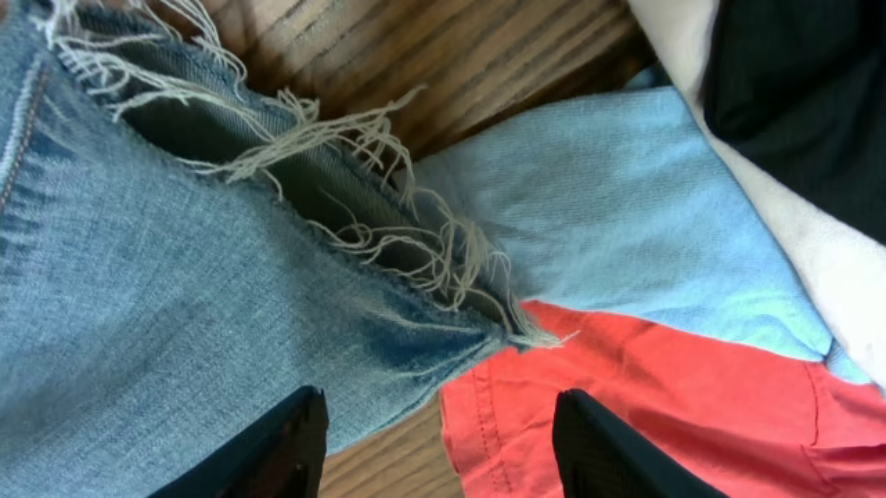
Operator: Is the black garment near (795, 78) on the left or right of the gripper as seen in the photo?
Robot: right
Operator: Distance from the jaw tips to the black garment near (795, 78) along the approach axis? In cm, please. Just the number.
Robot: 2.2
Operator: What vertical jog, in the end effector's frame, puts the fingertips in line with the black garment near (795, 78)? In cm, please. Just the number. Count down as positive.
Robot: -6.5
